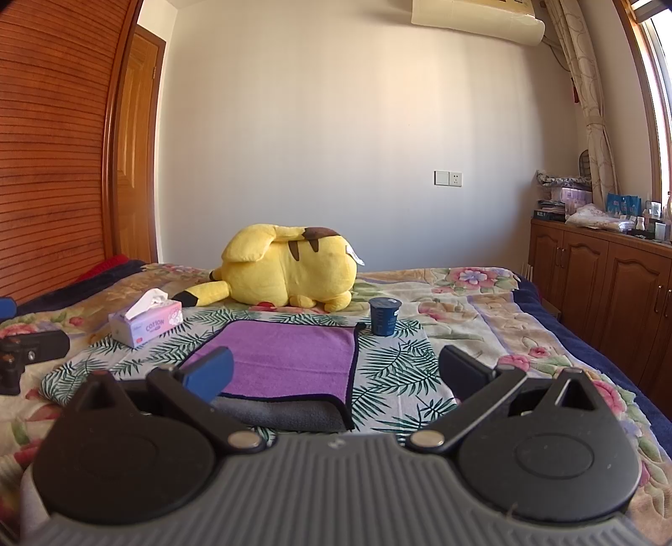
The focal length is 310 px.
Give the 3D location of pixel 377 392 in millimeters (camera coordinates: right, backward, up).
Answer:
(58, -419, -167)

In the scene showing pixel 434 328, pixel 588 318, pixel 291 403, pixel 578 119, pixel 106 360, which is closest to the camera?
pixel 291 403

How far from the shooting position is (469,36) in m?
1.401

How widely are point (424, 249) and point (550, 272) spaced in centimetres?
75.9

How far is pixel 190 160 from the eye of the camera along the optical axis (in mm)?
1756

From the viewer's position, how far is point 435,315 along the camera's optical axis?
758mm

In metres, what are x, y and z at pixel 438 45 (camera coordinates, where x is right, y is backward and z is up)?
(0.623, -1.451, 1.412)

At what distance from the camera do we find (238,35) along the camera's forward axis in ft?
5.004

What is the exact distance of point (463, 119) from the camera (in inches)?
61.27

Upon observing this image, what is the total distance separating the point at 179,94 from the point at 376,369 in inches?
83.63

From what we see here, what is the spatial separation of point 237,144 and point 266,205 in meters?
0.429

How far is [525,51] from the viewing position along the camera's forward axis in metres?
1.359

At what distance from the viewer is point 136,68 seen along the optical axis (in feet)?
4.404

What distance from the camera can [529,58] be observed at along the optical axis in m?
1.368

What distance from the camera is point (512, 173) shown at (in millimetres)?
1587

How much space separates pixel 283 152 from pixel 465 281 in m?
1.276

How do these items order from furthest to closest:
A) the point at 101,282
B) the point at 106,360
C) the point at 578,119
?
the point at 578,119 > the point at 101,282 > the point at 106,360

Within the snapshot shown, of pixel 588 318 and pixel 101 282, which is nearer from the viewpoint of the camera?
pixel 101 282

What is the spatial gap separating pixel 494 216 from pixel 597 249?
728 mm

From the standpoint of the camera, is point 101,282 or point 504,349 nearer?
point 504,349

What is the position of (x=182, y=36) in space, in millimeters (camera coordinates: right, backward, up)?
(-1118, -1536, 1724)

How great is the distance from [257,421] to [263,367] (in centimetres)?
13.9

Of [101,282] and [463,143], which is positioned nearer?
[101,282]
